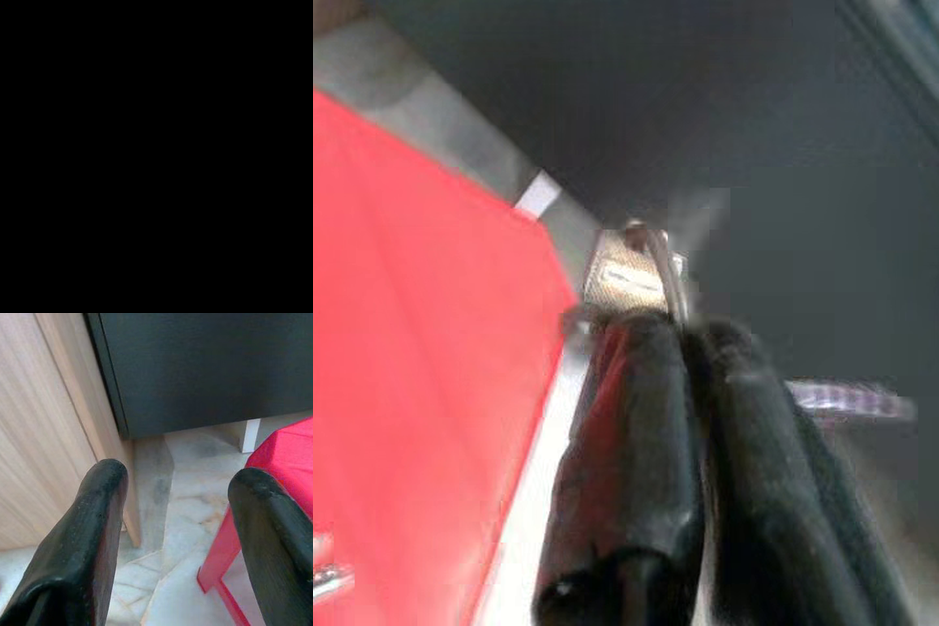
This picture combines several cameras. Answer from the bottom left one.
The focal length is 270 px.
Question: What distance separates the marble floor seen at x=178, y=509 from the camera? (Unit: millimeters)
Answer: The depth is 764 mm.

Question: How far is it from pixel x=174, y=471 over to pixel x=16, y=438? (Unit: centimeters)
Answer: Best guess: 54.5 cm.

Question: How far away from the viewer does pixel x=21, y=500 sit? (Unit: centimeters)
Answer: Its depth is about 50.3 cm.

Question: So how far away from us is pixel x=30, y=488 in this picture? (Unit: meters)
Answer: It's roughly 0.479 m from the lens.

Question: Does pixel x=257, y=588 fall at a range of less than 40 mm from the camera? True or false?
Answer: False

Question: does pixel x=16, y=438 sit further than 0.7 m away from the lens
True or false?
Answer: False

